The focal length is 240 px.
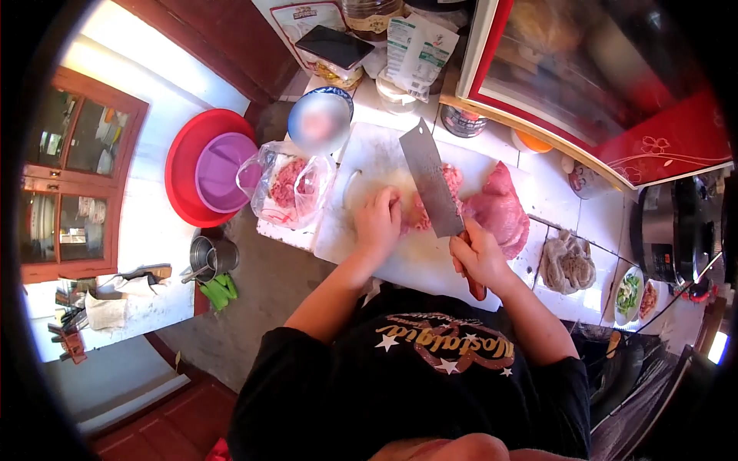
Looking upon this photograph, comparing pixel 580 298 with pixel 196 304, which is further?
pixel 196 304

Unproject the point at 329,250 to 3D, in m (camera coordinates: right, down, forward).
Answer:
(-0.103, 0.038, 0.463)

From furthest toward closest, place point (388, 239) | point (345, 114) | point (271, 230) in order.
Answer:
1. point (271, 230)
2. point (345, 114)
3. point (388, 239)

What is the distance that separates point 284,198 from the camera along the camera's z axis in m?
0.468

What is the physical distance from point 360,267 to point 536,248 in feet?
1.239

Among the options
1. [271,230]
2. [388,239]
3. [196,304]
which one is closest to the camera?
[388,239]

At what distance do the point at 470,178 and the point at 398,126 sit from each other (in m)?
0.184

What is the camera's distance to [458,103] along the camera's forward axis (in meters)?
0.322

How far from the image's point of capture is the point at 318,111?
454 millimetres

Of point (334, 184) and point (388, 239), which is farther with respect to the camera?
point (334, 184)

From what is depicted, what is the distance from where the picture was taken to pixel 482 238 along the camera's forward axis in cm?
31.3

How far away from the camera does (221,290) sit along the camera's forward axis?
53.96 inches

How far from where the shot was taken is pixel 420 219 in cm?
43.5

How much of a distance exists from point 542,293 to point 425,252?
0.992 feet

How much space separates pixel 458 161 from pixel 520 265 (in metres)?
0.261

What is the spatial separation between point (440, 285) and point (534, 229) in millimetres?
246

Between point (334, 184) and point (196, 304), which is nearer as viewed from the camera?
point (334, 184)

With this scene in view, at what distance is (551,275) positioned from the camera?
1.401 feet

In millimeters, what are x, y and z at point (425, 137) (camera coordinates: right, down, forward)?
(67, -141, 331)

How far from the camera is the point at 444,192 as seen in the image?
347 mm

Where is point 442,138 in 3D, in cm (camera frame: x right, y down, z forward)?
(13.1, -19.7, 46.5)

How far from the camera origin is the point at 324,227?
0.469 m

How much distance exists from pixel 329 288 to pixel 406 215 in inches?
7.71
